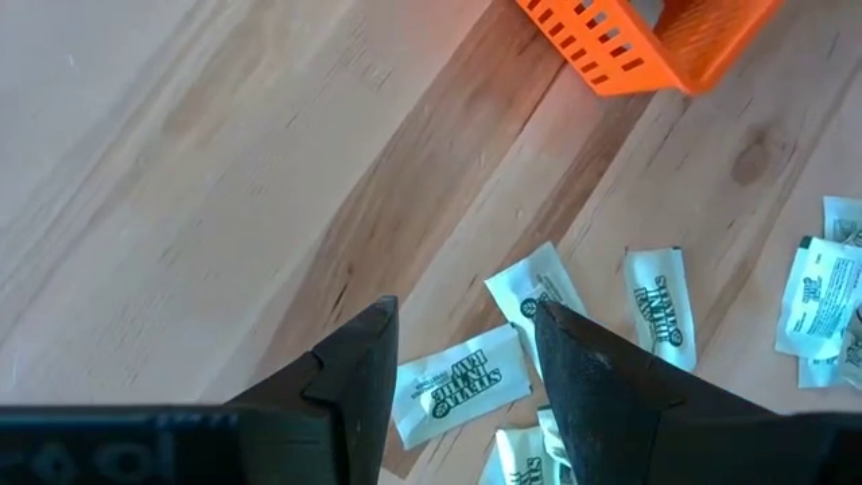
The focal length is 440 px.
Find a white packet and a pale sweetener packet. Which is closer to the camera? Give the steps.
White packet: at (468, 379), depth ≈ 18.8 cm
Pale sweetener packet: at (822, 291), depth ≈ 22.6 cm
Comparison: 18.8 < 22.6
Closer: white packet
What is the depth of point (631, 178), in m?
0.207
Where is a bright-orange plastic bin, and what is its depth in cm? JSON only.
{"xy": [629, 58], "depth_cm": 15.9}
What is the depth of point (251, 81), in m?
0.168
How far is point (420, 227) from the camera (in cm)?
18.4
